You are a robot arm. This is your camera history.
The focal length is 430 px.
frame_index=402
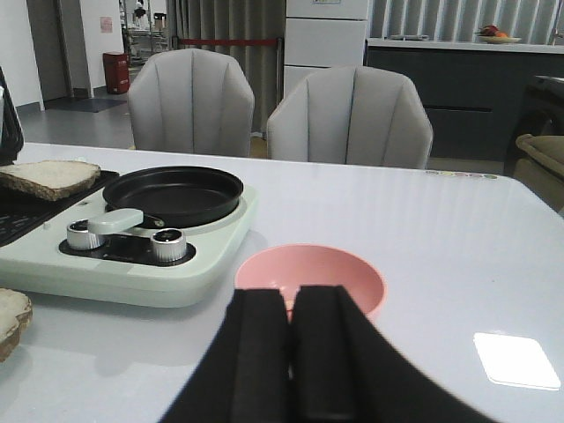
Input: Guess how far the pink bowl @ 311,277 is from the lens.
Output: 43.3 centimetres
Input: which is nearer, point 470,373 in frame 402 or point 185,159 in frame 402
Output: point 470,373 in frame 402
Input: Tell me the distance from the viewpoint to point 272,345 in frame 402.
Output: 8.9 centimetres
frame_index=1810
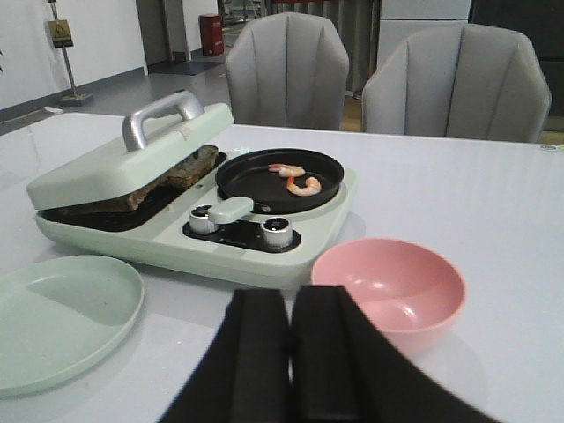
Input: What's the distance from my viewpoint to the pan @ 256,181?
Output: 58.7 centimetres
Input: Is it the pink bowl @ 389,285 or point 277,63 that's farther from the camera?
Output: point 277,63
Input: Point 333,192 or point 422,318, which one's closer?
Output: point 422,318
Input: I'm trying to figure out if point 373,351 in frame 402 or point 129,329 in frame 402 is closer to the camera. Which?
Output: point 373,351 in frame 402
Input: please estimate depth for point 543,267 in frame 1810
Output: 49.1 centimetres
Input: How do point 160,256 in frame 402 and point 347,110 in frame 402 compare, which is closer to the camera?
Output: point 160,256 in frame 402
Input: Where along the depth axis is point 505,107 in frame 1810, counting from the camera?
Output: 115.8 centimetres
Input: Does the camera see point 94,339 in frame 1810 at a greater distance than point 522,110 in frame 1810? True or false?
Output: false
